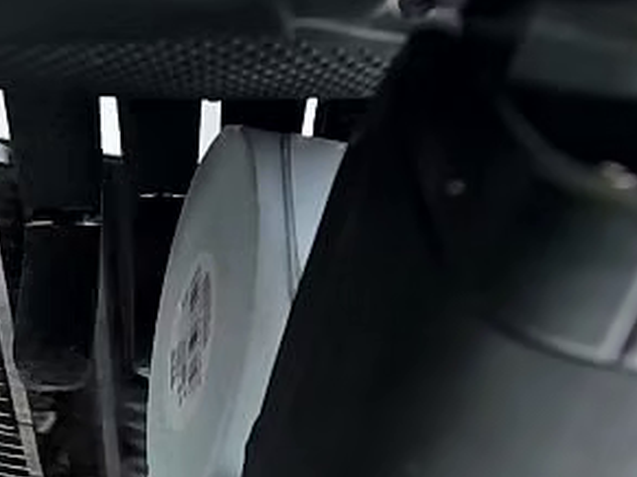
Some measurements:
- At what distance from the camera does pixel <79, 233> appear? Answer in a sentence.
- In this image, the depth of pixel <79, 233> is roughly 13.4 cm.
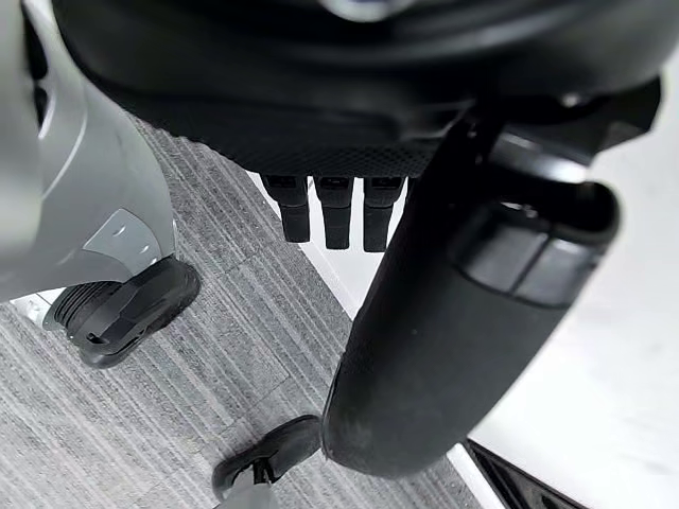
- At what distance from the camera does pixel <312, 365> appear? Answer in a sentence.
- In this image, the depth of pixel <312, 365> is roughly 58.5 cm.
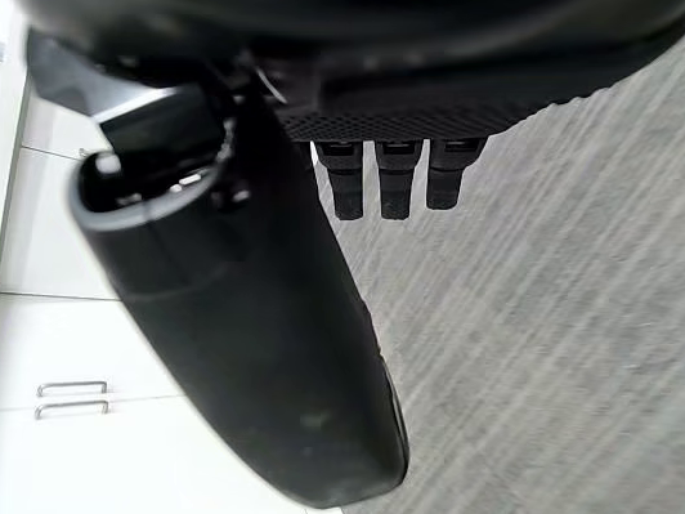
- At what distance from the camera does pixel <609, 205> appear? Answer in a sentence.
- In this image, the depth of pixel <609, 205> is roughly 59.6 cm.
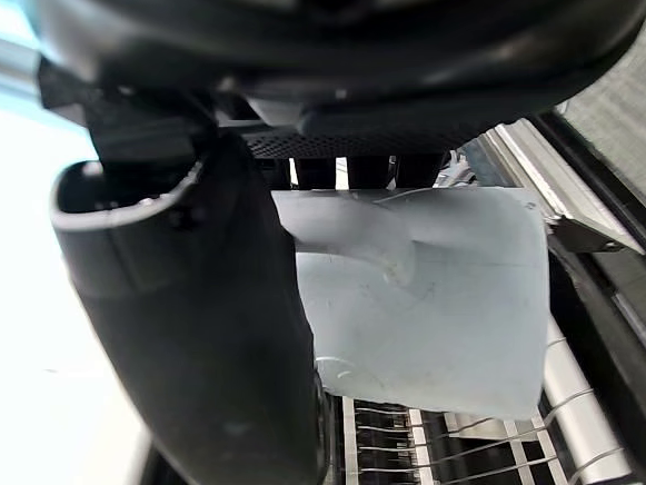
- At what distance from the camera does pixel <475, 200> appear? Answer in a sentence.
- In this image, the depth of pixel <475, 200> is roughly 9.4 cm.
